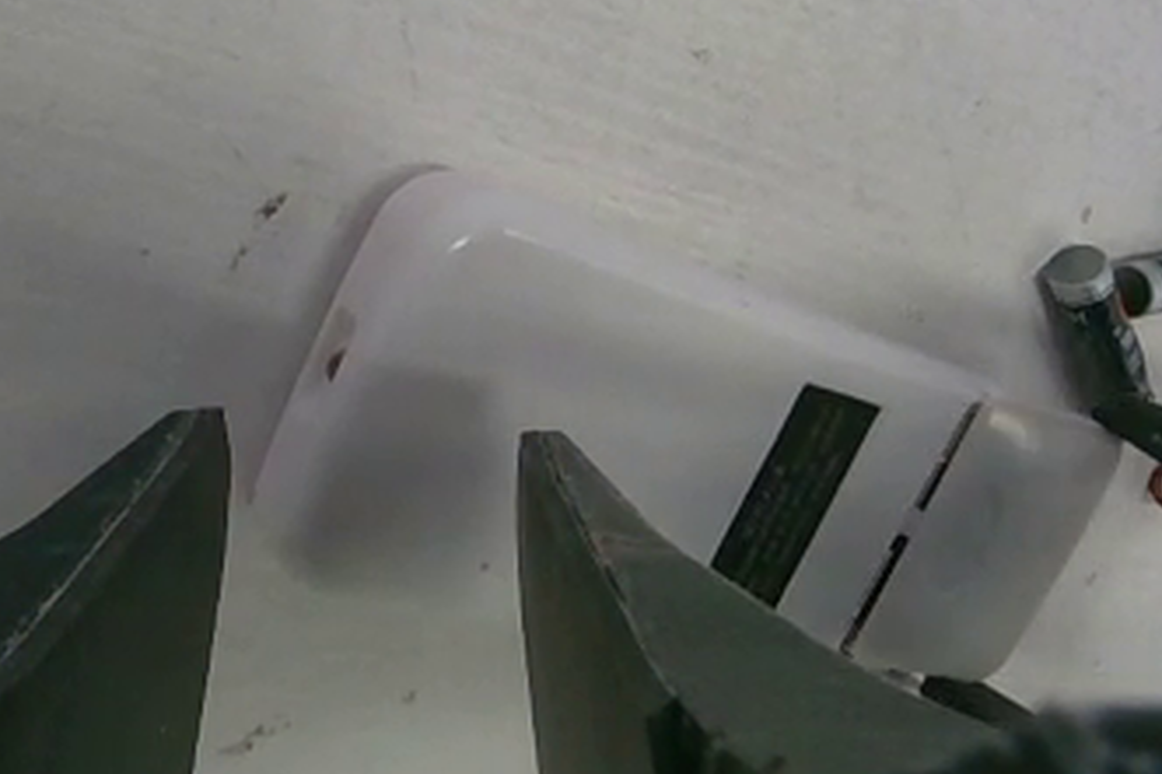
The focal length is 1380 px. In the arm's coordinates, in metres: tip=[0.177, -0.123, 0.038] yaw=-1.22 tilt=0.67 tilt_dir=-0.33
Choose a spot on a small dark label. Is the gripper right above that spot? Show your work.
Small dark label: pixel (775, 527)
Where the gripper would land: (315, 398)
Gap right in the image ~ 0.067 m
Gap up in the image ~ -0.032 m
Image right, in the arm's axes = (cos(yaw), sin(yaw)) = (cos(-1.22), sin(-1.22)) = (0.344, -0.939)
Image up, in the arm's axes = (-sin(yaw), cos(yaw)) = (0.939, 0.344)
Move = gap right * image right + gap up * image up = 0.067 * (0.344, -0.939) + (-0.032) * (0.939, 0.344) = (-0.007, -0.074) m
New position = tip + move = (0.177, -0.123) + (-0.007, -0.074) = (0.170, -0.197) m
Length of the move = sqrt((-0.007)**2 + (-0.074)**2) = 0.074 m
Lined up (within 0.02 m)? 0.074 >= 0.02, so no
